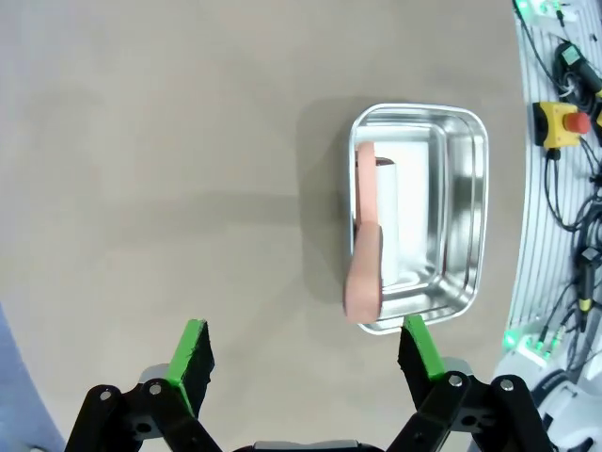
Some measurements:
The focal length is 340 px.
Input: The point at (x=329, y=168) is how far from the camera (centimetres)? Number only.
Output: 29.0
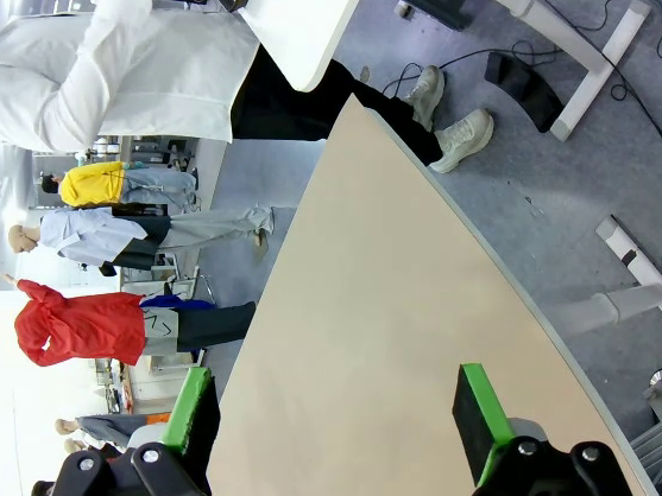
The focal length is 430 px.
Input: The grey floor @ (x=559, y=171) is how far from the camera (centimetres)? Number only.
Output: 109.9
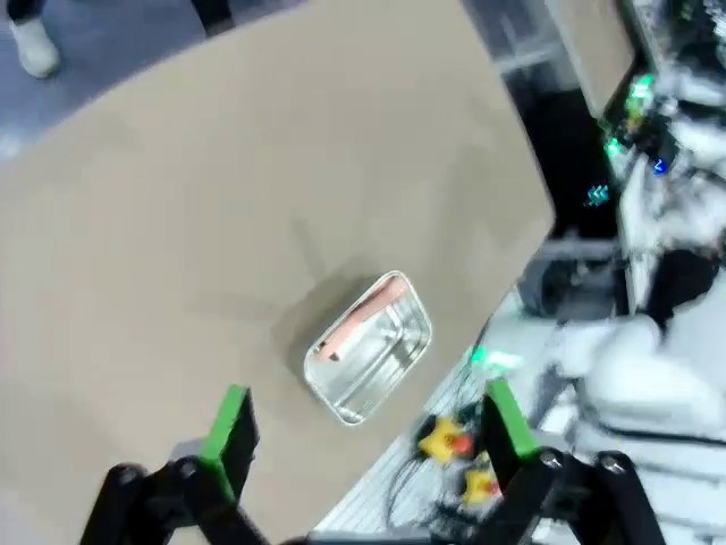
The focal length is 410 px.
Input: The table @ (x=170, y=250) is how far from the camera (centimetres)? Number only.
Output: 39.9
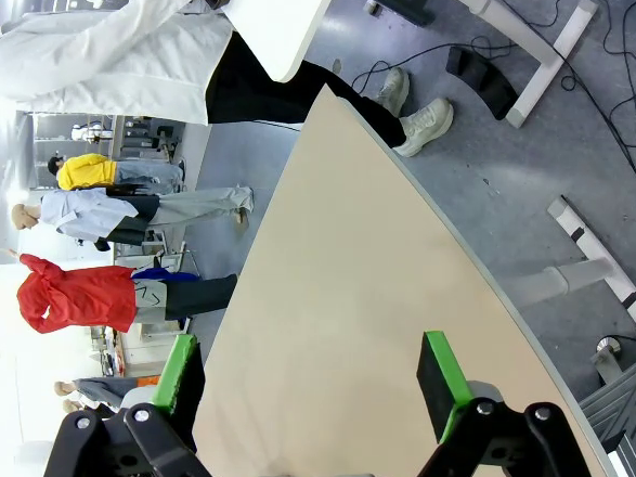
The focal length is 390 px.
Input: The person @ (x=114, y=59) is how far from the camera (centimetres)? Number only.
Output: 78.3
